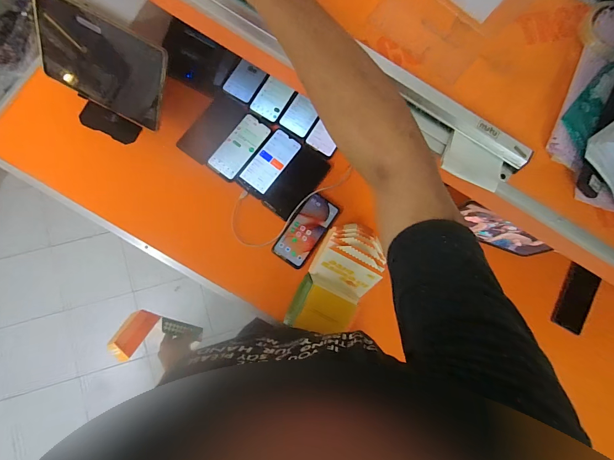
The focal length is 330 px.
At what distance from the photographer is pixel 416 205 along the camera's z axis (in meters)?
0.299

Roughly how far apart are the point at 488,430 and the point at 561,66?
1.676 ft

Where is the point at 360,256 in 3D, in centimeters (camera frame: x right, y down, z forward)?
(8.9, 4.4, 54.2)

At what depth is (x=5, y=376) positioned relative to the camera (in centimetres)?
157.0

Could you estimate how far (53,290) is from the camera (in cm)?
157.8

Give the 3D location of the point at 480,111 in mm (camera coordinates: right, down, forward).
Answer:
(247, -170, 466)

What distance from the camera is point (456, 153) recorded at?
1.404 ft

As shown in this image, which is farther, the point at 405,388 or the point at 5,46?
the point at 5,46

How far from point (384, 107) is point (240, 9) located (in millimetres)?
266

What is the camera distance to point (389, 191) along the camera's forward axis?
0.316 meters

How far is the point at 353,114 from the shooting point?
12.95 inches

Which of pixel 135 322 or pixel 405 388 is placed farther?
pixel 135 322

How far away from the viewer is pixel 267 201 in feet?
2.455

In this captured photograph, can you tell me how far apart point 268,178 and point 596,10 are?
2.046 ft

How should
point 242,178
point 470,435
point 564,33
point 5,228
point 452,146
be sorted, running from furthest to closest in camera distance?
point 5,228 > point 242,178 > point 564,33 > point 452,146 > point 470,435

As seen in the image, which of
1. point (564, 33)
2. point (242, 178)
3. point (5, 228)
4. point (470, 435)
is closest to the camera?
point (470, 435)

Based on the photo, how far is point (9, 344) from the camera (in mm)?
1572

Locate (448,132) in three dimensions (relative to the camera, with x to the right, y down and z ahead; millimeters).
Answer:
(192, -133, 443)

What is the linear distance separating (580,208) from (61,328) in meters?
2.000

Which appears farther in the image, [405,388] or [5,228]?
[5,228]

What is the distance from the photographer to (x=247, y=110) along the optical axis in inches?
30.29

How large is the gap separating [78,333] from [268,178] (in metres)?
1.444

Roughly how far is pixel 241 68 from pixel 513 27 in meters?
0.555
